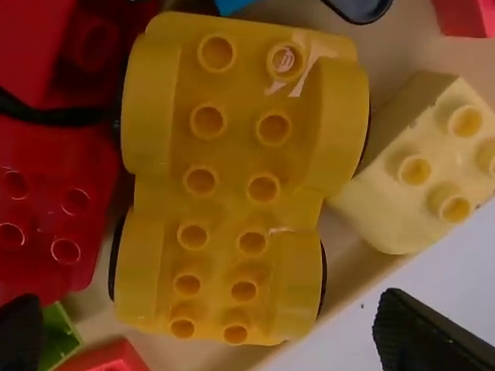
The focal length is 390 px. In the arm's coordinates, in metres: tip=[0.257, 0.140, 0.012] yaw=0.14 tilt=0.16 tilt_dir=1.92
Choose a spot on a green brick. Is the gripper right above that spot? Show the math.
Green brick: pixel (56, 339)
Where the gripper would land: (212, 273)
Offset right in the picture ≈ -0.056 m
Offset up in the picture ≈ -0.036 m
Picture right, in the arm's axes = (cos(yaw), sin(yaw)) = (cos(0.14), sin(0.14)) = (0.990, 0.140)
Picture up, in the arm's axes = (-sin(yaw), cos(yaw)) = (-0.140, 0.990)
Move = offset right × picture right + offset up × picture up = -0.056 × (0.990, 0.140) + (-0.036) × (-0.140, 0.990) = (-0.050, -0.043) m
New position = tip + move = (0.257, 0.140) + (-0.050, -0.043) = (0.207, 0.097) m
Length of the move = √((-0.050)² + (-0.043)²) = 0.066 m
Lined up (within 0.02 m)? 0.066 ≥ 0.02, so no
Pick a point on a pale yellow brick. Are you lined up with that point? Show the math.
Pale yellow brick: pixel (442, 162)
Where the gripper would land: (212, 273)
Offset right in the picture ≈ 0.059 m
Offset up in the picture ≈ 0.033 m
Picture right, in the arm's axes = (cos(yaw), sin(yaw)) = (cos(0.14), sin(0.14)) = (0.990, 0.140)
Picture up, in the arm's axes = (-sin(yaw), cos(yaw)) = (-0.140, 0.990)
Move = offset right × picture right + offset up × picture up = 0.059 × (0.990, 0.140) + 0.033 × (-0.140, 0.990) = (0.054, 0.041) m
New position = tip + move = (0.257, 0.140) + (0.054, 0.041) = (0.311, 0.181) m
Length of the move = √(0.054² + 0.041²) = 0.068 m
Lined up (within 0.02 m)? 0.068 ≥ 0.02, so no
